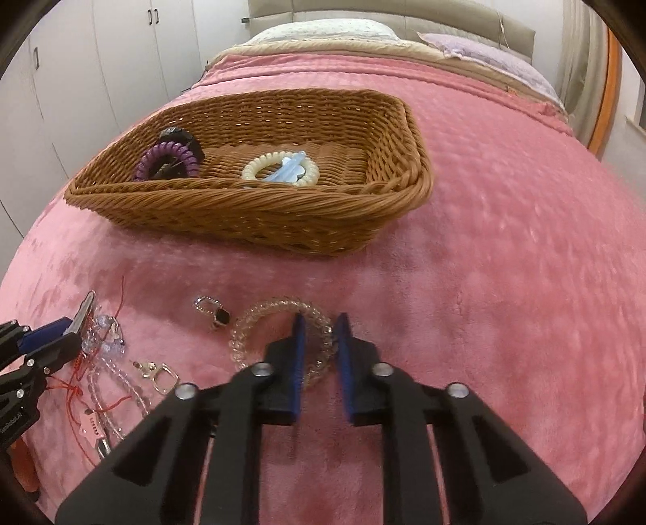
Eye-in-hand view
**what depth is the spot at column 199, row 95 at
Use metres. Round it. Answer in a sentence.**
Measured from the camera, the spot at column 199, row 95 is 0.54 meters away.

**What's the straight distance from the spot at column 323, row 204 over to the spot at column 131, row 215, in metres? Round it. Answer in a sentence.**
Measured in 3D, the distance from the spot at column 323, row 204 to the spot at column 131, row 215 is 0.15 meters.

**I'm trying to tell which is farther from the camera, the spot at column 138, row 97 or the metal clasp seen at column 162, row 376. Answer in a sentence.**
Comparing how far the spot at column 138, row 97 and the metal clasp seen at column 162, row 376 are from the camera, the farther is the spot at column 138, row 97.

